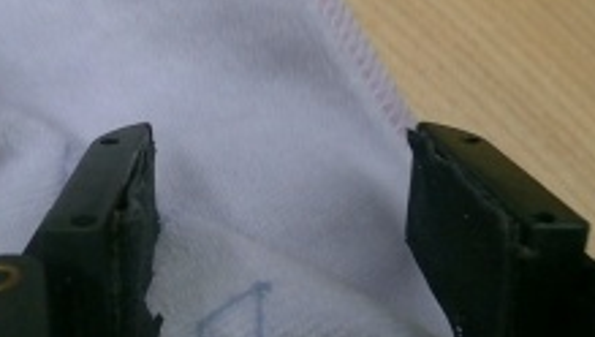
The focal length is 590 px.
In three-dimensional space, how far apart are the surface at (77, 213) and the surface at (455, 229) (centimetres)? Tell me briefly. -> Best guess: 5.2 cm.
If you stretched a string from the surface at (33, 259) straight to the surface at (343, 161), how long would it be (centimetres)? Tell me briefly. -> Best guess: 5.6 cm.
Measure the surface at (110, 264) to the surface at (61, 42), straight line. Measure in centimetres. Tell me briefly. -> I get 5.5 cm.
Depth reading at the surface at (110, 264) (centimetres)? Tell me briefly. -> Around 6.9 cm.
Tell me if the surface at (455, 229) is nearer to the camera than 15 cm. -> yes
